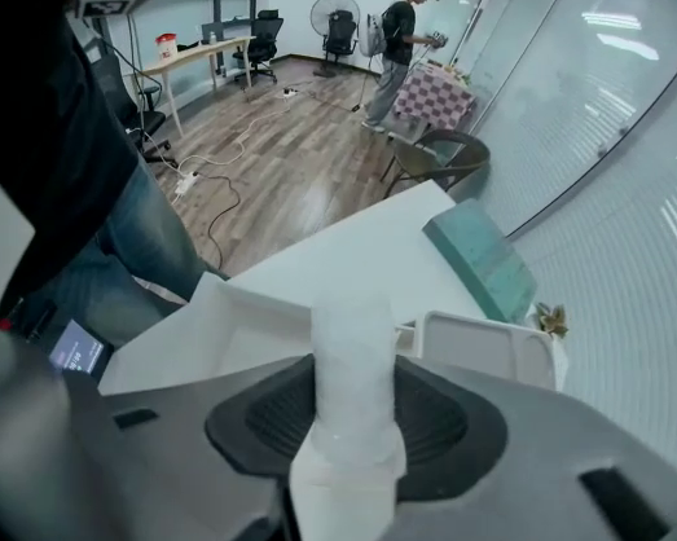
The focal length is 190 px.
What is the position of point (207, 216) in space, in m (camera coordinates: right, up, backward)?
(-0.911, 0.361, -1.201)

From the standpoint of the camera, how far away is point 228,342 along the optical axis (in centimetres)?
21.5

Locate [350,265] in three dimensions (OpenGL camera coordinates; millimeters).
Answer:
(17, 7, -292)

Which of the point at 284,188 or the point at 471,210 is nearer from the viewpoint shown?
the point at 471,210

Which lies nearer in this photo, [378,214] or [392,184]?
[378,214]

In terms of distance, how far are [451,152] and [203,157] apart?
2.165 meters

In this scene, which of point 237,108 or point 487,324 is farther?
point 237,108

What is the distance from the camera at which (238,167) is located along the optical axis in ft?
4.643

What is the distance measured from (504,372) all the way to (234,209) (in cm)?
151.9

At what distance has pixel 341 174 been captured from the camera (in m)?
1.530

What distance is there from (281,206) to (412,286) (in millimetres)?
1234

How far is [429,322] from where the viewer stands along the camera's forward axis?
0.186 meters

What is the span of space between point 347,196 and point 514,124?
47.60 inches

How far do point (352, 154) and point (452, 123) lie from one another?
0.971 m

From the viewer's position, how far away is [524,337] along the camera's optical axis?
0.623ft

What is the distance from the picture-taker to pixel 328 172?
1.513m

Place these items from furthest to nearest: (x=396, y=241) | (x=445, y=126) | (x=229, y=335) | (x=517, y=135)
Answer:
(x=445, y=126)
(x=517, y=135)
(x=396, y=241)
(x=229, y=335)

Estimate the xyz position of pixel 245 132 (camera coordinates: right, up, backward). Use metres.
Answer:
(-0.966, 1.375, -1.627)

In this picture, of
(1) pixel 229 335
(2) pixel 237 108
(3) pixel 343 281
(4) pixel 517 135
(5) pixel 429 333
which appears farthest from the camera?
(2) pixel 237 108

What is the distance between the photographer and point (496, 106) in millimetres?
840

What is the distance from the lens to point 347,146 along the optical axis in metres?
1.716

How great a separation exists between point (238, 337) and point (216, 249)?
112.4 centimetres

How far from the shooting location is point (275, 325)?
0.759 feet
